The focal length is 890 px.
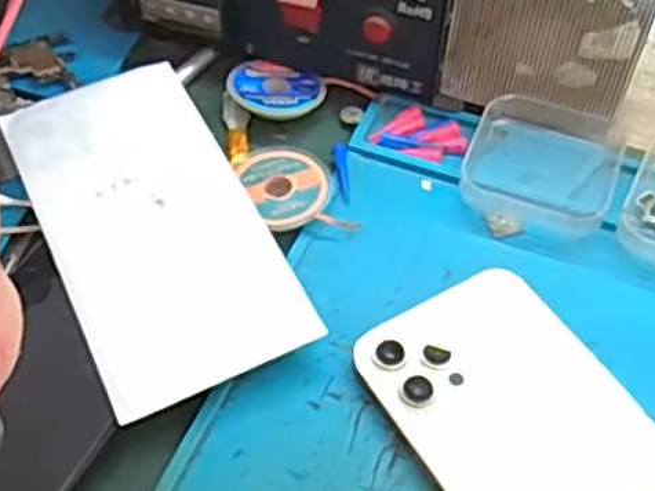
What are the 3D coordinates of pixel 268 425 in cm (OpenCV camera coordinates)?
(-2.1, 6.5, 32.3)

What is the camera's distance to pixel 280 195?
380mm

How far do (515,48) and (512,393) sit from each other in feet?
0.518

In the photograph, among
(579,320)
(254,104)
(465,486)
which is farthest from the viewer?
(254,104)

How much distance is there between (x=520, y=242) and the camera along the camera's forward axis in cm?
37.2

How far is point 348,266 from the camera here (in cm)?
36.6

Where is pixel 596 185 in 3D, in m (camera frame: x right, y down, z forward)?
(0.116, -0.026, 0.385)

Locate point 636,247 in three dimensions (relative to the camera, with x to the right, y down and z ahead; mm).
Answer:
(126, 1, 364)

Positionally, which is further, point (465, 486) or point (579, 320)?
point (579, 320)

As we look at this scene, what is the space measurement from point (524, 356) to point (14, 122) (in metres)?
0.239

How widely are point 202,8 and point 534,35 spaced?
0.498 feet

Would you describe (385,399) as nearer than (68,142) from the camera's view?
Yes

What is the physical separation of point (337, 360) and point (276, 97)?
0.138 metres

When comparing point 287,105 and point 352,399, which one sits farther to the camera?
point 287,105

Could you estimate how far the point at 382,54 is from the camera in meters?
0.400

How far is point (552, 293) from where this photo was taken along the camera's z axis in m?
0.357

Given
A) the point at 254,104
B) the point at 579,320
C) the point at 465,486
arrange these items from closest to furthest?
the point at 465,486 → the point at 579,320 → the point at 254,104

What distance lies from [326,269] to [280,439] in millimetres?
77

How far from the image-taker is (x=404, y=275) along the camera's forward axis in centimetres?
36.4

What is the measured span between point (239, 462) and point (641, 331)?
162 mm

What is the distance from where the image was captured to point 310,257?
36.8 centimetres

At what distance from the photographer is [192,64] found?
437 millimetres

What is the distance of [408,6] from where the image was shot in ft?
1.236
